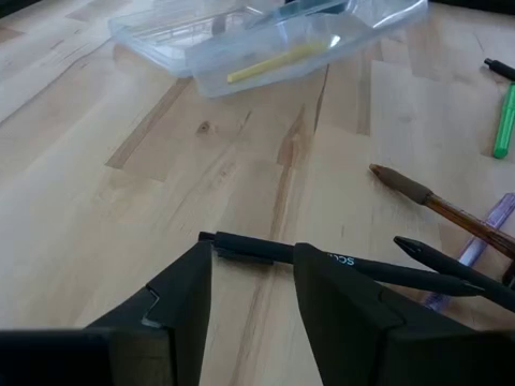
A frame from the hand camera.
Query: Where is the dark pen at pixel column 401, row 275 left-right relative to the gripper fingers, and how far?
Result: 3.3in to the right
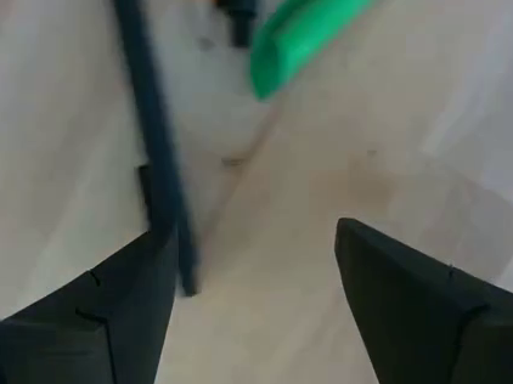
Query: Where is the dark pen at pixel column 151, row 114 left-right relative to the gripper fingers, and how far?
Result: 1.4in to the left
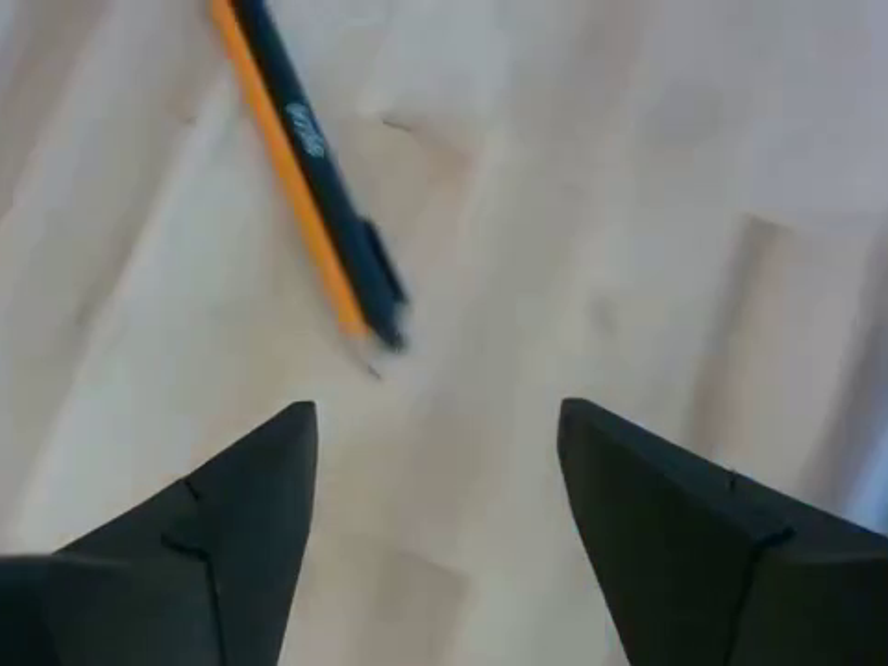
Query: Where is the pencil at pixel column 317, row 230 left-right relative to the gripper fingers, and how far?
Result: 1.4in to the left
